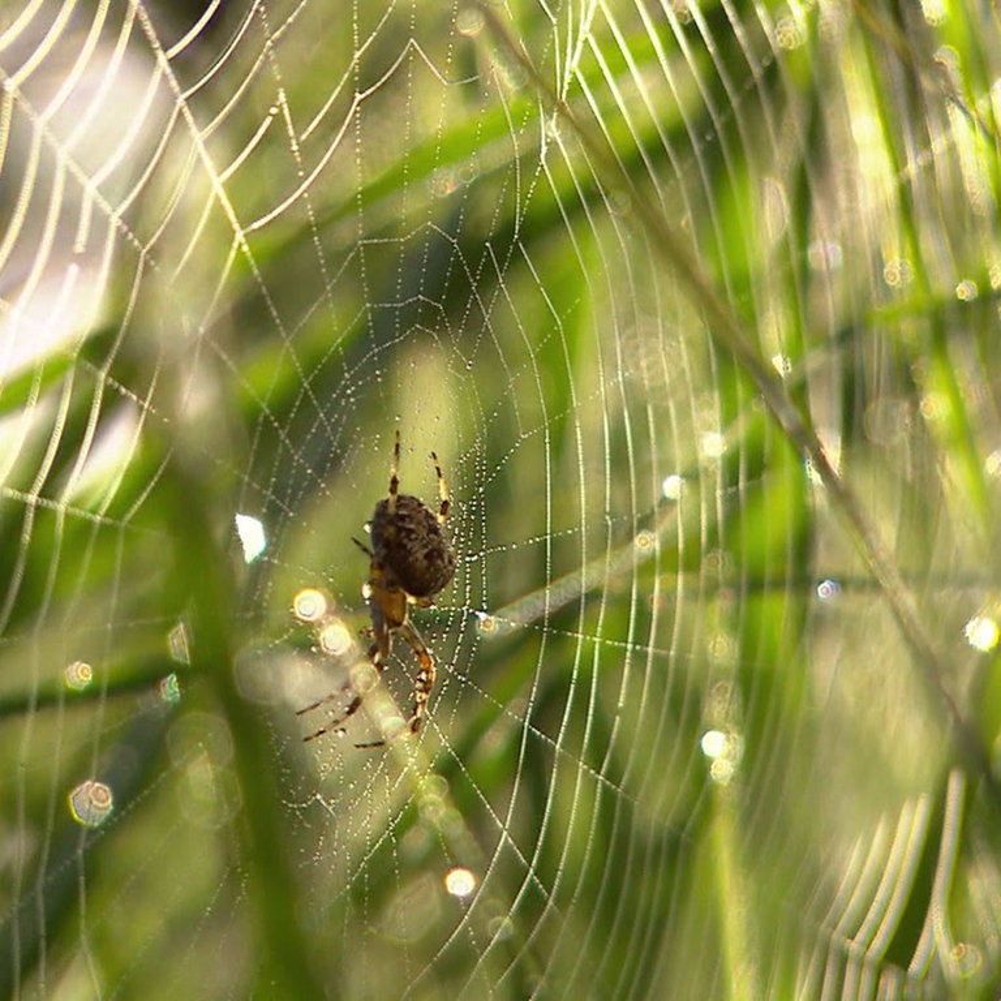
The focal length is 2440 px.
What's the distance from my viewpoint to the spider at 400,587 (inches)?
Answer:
8.4 in
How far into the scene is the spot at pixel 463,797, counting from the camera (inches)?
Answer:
7.9 in
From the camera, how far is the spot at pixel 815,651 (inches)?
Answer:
9.0 in
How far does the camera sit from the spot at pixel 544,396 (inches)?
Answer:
8.2 in
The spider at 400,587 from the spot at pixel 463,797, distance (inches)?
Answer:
0.9 in
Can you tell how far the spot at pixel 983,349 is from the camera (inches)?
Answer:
8.9 in
